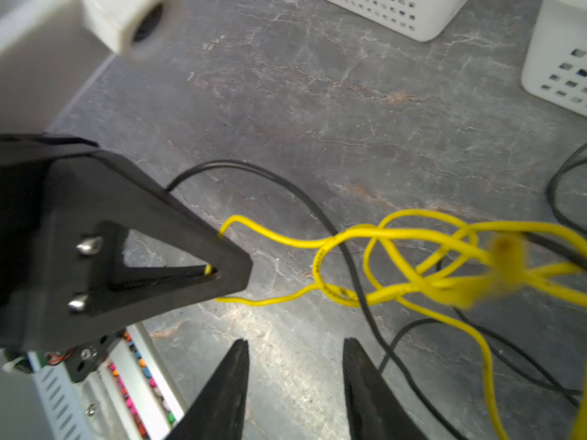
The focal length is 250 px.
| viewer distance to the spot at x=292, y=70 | 29.0 centimetres |
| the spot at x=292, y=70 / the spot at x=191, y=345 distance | 30.3 centimetres |
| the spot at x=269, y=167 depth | 26.8 centimetres |
